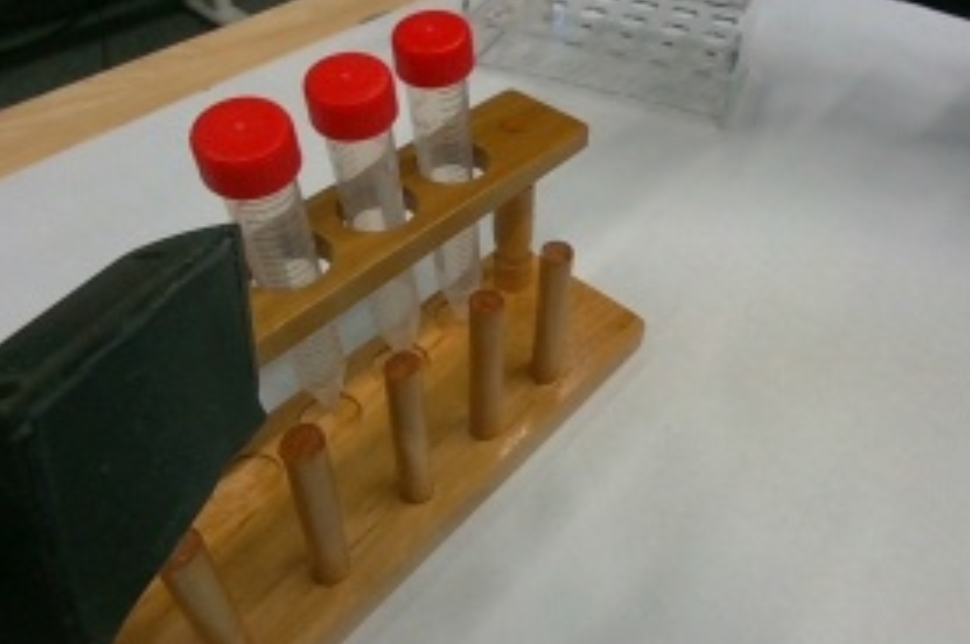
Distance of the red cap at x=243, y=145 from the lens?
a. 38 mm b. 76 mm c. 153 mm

c

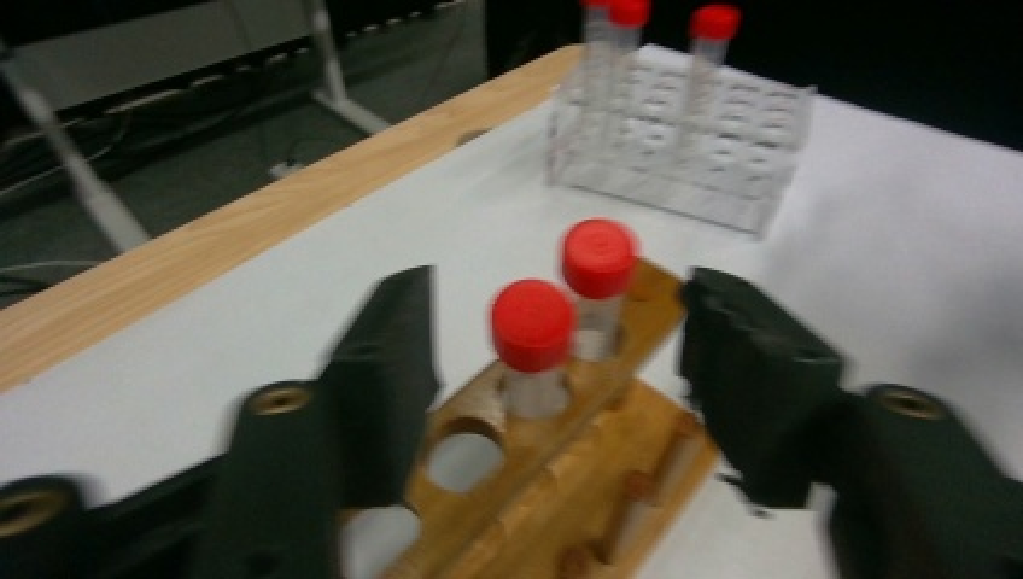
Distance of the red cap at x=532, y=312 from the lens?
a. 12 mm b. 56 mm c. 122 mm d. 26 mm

c

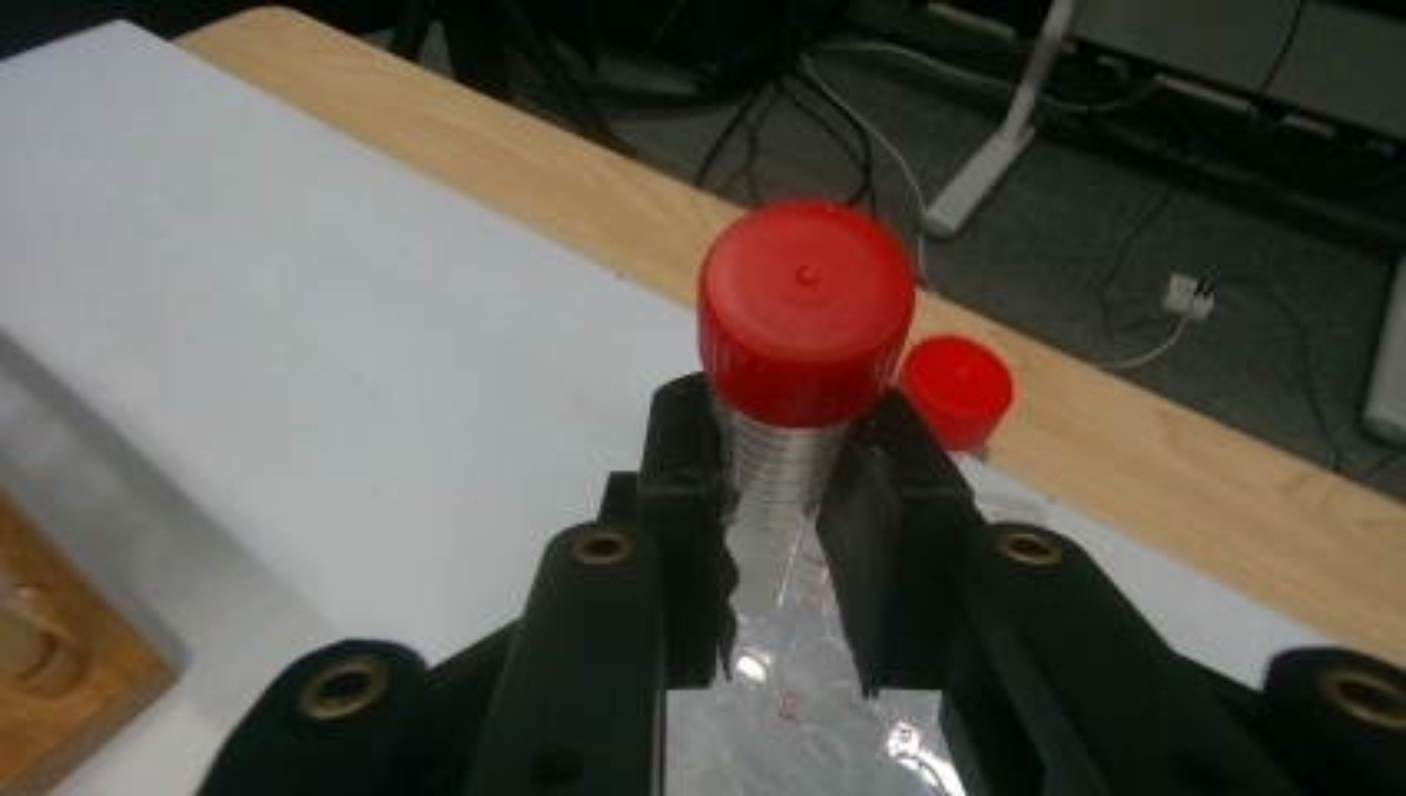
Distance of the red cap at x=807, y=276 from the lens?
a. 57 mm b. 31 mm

a

